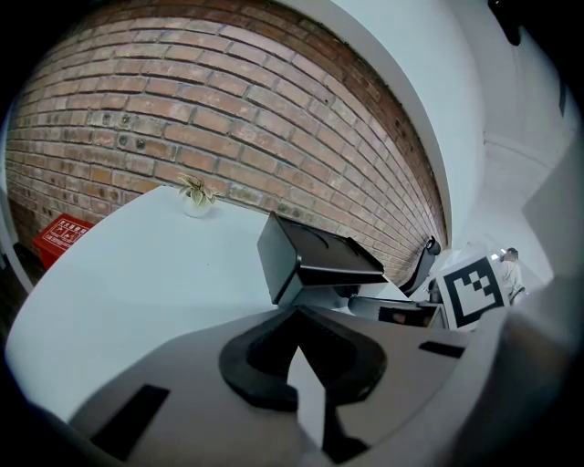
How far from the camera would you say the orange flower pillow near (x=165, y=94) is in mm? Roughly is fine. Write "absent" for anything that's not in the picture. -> absent
